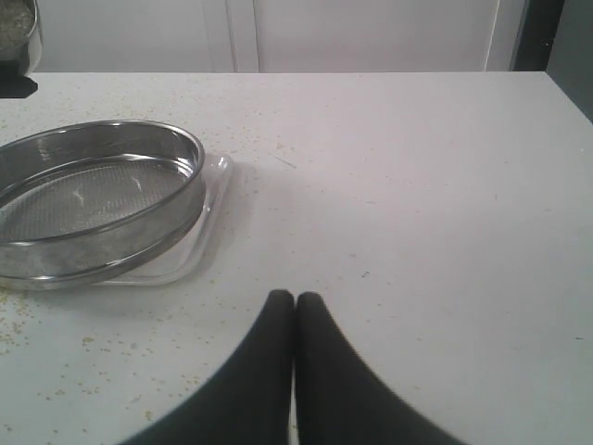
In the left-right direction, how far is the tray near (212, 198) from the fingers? Roughly 2.9 inches to the left.
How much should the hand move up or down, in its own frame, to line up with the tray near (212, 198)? You'd move 3.0 inches down.
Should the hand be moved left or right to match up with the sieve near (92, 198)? Hmm, left.
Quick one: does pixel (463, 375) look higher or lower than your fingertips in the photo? In the photo, pixel (463, 375) appears lower than the fingertips.
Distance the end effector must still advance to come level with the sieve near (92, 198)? It's 12.7 inches.
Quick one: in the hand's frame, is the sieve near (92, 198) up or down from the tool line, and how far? Shift 3.2 inches down.
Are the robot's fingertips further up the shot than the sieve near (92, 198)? No.
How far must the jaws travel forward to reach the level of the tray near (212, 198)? That'd be 12.1 inches.
